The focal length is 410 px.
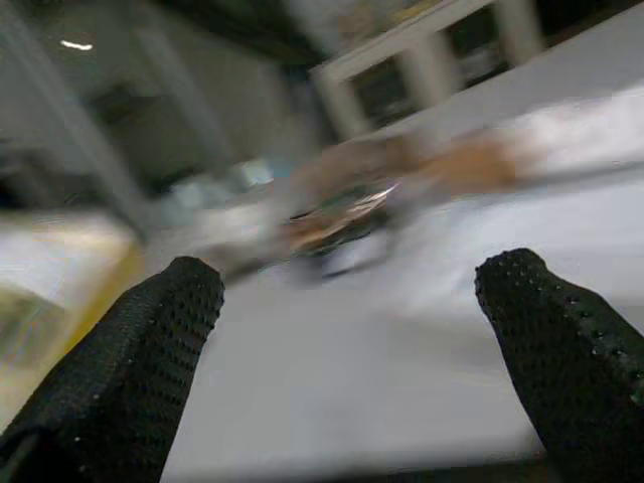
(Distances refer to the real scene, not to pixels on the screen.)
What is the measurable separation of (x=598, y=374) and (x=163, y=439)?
73 millimetres

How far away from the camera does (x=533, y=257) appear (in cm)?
8.7

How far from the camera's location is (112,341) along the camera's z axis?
2.49 inches

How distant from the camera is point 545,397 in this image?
2.96 inches

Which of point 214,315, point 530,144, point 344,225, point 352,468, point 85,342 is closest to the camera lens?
point 85,342

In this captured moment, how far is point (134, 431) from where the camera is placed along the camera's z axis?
0.06 m

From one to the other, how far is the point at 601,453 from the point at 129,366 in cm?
7.3

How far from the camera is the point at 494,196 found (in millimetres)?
208

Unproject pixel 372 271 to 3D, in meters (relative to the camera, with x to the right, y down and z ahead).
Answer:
(0.032, 0.022, 0.250)

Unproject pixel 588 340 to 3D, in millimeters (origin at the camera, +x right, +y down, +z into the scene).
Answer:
(42, 17, 64)

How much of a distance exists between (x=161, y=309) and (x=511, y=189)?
18.9 centimetres

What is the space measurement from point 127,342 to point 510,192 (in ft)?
0.63

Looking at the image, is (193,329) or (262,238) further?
(262,238)

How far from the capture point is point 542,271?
0.08 metres

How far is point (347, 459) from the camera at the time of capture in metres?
0.14

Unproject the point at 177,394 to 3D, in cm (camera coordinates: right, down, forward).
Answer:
(-2.7, 3.0, 7.6)

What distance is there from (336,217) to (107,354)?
0.810 feet

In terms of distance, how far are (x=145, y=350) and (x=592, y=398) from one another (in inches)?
2.80

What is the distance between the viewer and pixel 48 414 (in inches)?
2.11

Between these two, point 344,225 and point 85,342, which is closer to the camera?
point 85,342

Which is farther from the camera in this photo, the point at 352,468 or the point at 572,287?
the point at 352,468

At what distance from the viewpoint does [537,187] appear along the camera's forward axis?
0.646ft

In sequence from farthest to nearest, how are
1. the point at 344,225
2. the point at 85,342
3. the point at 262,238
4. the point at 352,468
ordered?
the point at 262,238
the point at 344,225
the point at 352,468
the point at 85,342
